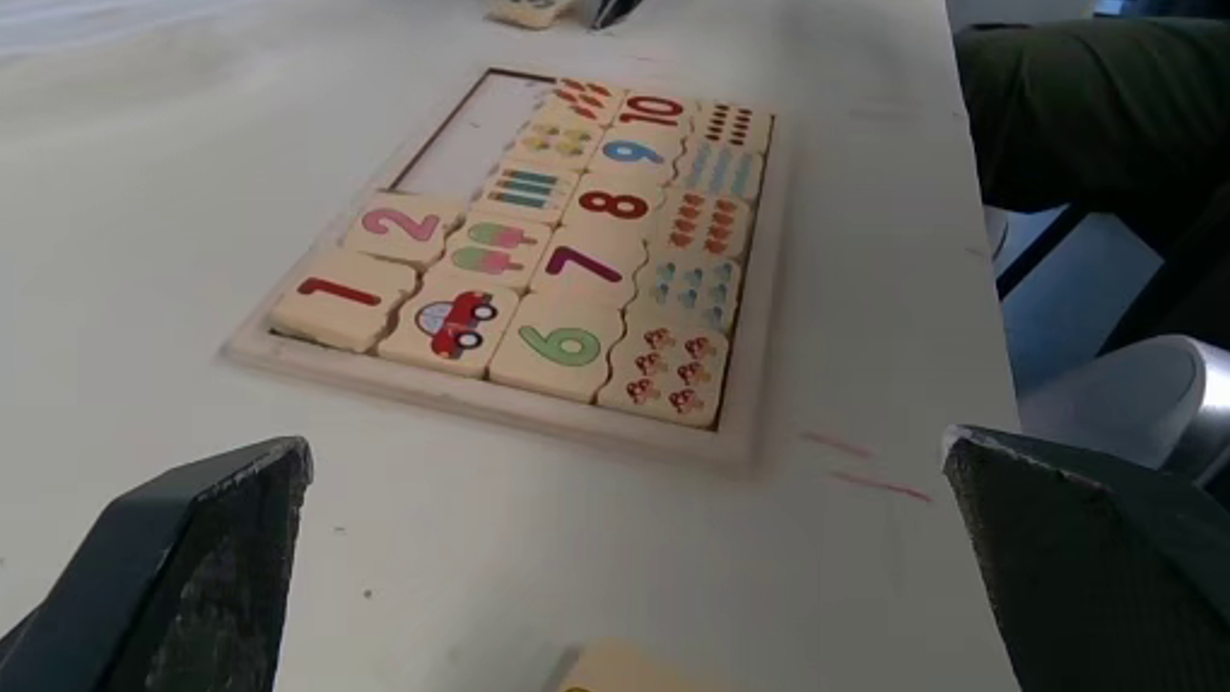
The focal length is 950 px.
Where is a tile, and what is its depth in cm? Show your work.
Location: (452, 329)
Edges: (399, 313), (501, 335)
Span in pixels = √((501 − 399)² + (335 − 313)²) = 104 px
Physical span ≈ 2.7 cm
Distance from the camera = focal length × physical span ÷ span in pixels = 950 × 2.7 ÷ 104 = 24.7 cm
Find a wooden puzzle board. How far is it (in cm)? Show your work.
Location: (584, 220)
Edges: (347, 207), (773, 291)
Span in pixels = √((773 − 347)² + (291 − 207)²) = 434 px
Physical span ≈ 13.0 cm
Distance from the camera = focal length × physical span ÷ span in pixels = 950 × 13.0 ÷ 434 = 28.5 cm
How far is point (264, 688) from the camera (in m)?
0.09
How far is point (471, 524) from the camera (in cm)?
20.0
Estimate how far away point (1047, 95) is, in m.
0.87
